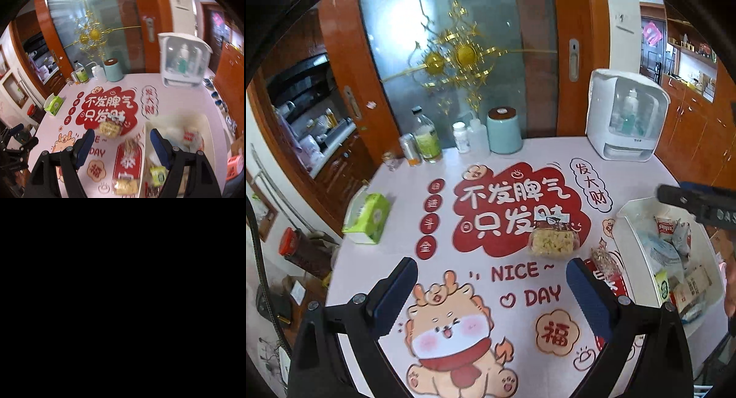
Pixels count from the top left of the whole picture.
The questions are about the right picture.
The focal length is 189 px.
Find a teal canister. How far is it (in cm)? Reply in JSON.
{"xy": [503, 130], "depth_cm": 52.0}
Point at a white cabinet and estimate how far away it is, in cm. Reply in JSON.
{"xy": [627, 115], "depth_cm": 40.6}
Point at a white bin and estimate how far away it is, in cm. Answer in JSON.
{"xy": [629, 223], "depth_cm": 28.0}
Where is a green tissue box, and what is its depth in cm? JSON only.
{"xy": [367, 217], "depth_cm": 39.7}
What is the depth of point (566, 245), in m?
0.338
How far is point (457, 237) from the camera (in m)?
0.412
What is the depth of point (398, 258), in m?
0.390
